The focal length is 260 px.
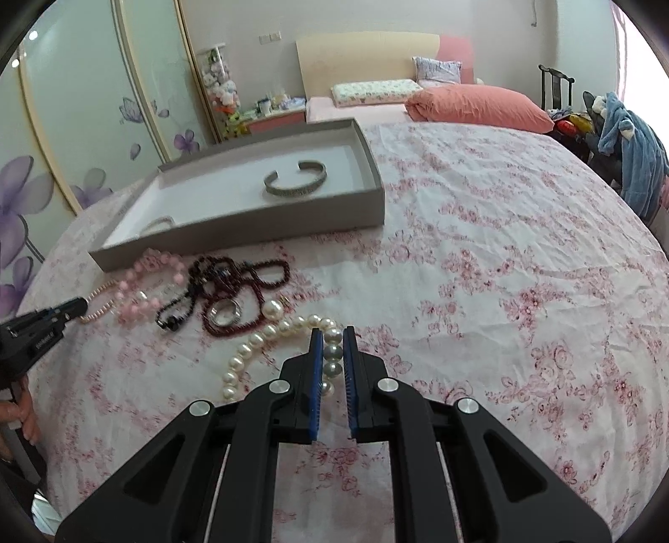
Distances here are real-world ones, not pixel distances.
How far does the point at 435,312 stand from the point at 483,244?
2.98 inches

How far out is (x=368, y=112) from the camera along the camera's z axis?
4.471ft

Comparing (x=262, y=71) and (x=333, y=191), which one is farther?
(x=262, y=71)

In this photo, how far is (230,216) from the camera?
18.1 cm

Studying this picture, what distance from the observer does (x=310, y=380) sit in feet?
0.272

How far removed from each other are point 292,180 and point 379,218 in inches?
4.93

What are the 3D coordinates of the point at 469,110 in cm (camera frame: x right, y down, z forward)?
(58.5, -69.5, 85.4)

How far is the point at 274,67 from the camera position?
62.67 inches

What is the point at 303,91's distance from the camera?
1.780m

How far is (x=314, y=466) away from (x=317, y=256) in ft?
0.450

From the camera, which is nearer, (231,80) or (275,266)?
(275,266)

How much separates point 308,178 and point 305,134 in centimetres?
11.1

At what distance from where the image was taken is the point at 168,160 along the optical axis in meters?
1.316

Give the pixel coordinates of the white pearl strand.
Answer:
(266, 334)

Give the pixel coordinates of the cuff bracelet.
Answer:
(297,184)

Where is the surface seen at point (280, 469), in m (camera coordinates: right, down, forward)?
(-0.026, 0.096, 0.096)

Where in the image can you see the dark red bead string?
[243,284]

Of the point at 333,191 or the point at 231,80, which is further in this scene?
the point at 231,80

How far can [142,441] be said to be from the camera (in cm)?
10.2

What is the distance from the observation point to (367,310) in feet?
0.499
